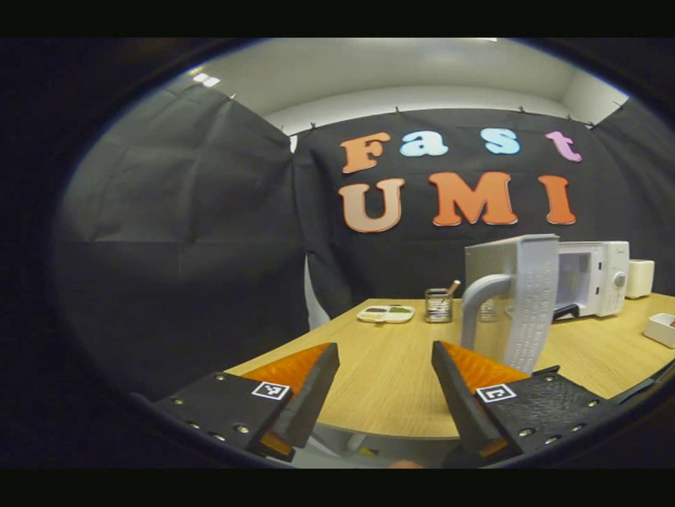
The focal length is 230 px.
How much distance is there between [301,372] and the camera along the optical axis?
0.341 ft

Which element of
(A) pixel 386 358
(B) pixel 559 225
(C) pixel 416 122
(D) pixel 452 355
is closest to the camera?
(D) pixel 452 355

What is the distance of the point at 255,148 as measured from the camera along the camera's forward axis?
1.10 meters

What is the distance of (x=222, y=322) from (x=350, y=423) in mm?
725

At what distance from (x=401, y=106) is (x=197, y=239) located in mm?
1649

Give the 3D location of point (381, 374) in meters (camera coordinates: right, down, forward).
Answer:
(0.062, 0.223, 0.313)

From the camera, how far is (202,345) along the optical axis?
65.4 cm

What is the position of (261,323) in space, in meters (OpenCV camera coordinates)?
(-0.350, 0.342, 0.916)

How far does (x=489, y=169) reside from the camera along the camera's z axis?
813 millimetres

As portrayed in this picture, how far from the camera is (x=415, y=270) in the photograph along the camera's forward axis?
97.6cm

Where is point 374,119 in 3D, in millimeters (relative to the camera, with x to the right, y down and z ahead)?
(196, -1019, 1244)

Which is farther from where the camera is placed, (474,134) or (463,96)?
(463,96)

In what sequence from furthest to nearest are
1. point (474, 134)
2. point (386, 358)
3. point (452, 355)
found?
point (474, 134) > point (386, 358) > point (452, 355)

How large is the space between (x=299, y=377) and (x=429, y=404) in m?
0.22

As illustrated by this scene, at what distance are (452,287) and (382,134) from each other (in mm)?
1127

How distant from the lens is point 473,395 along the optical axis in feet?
0.21

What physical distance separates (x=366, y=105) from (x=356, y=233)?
4.373ft

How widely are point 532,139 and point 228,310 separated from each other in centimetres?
176.5

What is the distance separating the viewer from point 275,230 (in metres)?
1.08

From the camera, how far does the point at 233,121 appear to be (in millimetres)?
969

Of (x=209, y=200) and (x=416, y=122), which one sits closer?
(x=209, y=200)

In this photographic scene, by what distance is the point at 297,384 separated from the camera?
90 mm

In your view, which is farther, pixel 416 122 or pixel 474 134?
pixel 416 122
